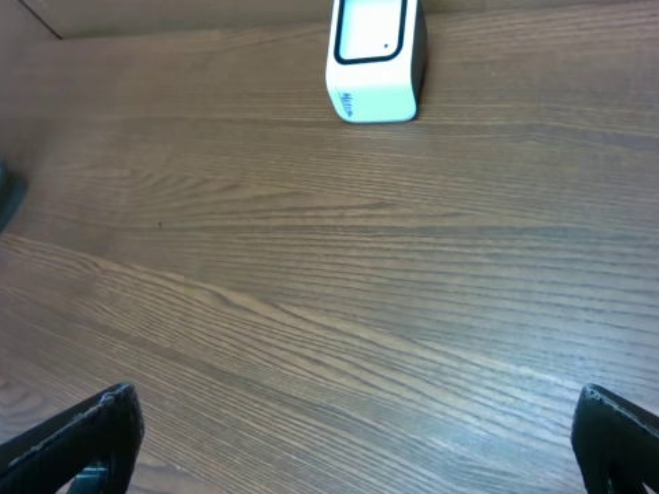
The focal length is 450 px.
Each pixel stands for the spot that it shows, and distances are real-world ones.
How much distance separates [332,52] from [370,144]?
0.323 ft

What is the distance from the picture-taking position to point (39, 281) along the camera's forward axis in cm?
57.9

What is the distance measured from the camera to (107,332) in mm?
497

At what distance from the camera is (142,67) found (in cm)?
70.8

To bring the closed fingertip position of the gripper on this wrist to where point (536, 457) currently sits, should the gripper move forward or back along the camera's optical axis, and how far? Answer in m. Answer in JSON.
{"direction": "forward", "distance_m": 0.200}

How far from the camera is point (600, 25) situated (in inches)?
16.49

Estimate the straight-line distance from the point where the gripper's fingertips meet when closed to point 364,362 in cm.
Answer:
28.3

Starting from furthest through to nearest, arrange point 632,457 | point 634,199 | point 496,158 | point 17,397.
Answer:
1. point 17,397
2. point 496,158
3. point 634,199
4. point 632,457

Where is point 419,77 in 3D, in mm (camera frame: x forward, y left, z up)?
(456, -94, 176)

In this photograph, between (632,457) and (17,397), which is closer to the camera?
(632,457)

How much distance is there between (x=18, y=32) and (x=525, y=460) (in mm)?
1144

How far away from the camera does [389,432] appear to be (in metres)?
0.339

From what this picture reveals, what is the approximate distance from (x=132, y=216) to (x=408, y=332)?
38.3 centimetres

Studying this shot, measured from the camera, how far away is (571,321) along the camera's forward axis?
320 millimetres

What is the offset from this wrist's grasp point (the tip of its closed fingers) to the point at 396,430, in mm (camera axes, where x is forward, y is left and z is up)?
(244, -46, -106)

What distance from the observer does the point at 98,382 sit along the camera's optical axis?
0.472 metres

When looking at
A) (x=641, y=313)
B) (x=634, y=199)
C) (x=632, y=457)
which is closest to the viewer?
(x=632, y=457)

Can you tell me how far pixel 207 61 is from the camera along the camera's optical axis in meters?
0.648

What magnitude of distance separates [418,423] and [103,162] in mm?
548

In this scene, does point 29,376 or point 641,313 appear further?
point 29,376

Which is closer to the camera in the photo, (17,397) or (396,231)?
(396,231)

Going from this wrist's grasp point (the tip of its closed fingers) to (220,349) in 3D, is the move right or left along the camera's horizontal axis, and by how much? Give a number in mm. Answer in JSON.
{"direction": "left", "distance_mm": 108}

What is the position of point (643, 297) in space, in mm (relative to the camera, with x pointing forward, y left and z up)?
(308, -228, -36)

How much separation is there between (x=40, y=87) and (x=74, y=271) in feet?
1.467

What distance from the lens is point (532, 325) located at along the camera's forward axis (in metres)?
0.330

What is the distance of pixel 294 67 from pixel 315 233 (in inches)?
9.83

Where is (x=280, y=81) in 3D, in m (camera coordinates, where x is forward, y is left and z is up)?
(0.567, 0.060, 0.210)
